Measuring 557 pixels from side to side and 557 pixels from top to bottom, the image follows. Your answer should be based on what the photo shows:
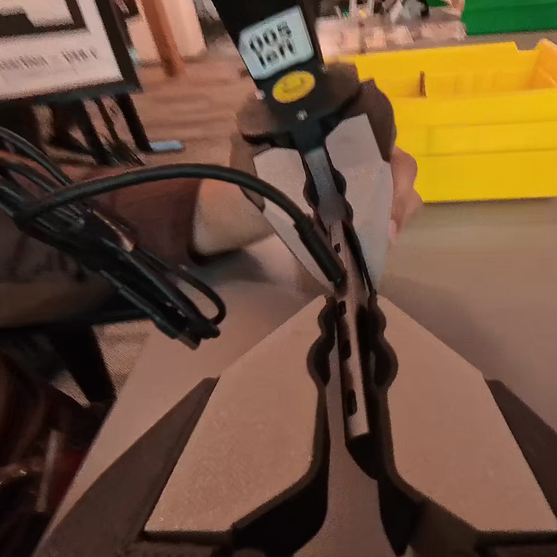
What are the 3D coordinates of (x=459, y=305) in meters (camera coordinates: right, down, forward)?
(0.141, 0.023, 0.296)

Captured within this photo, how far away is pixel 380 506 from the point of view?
0.238 ft

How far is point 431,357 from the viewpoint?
95mm

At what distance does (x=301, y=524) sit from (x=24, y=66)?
2.946ft

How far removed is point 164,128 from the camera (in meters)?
3.775

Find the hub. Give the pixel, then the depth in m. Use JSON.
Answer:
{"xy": [354, 390], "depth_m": 0.106}

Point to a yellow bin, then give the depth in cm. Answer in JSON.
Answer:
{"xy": [491, 134], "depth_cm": 36.8}

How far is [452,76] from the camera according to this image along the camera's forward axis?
52.5 centimetres

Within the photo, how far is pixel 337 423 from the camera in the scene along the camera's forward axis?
0.771ft

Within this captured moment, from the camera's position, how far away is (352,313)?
13.7 centimetres

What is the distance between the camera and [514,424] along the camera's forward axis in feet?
0.237

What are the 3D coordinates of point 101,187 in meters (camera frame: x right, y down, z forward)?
(-0.046, -0.023, 0.131)

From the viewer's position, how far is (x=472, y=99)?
356 mm

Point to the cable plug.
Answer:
(323,254)

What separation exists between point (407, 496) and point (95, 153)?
0.981m
